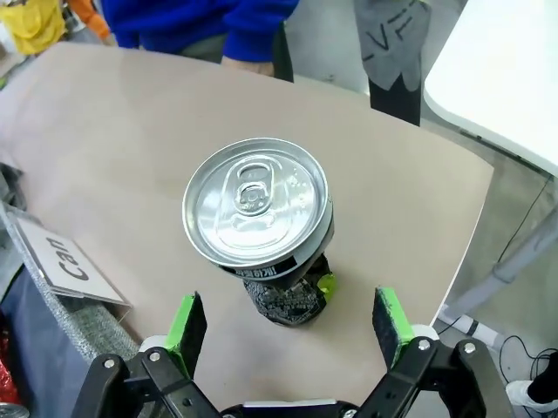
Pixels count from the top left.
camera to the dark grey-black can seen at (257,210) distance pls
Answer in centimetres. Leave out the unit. 11.1
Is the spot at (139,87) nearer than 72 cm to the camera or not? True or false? true
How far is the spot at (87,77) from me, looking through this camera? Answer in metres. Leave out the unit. 0.492
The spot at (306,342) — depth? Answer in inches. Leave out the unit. 8.0
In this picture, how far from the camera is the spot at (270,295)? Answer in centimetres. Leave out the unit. 18.0
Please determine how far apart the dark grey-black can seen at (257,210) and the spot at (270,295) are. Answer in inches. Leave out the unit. 3.3
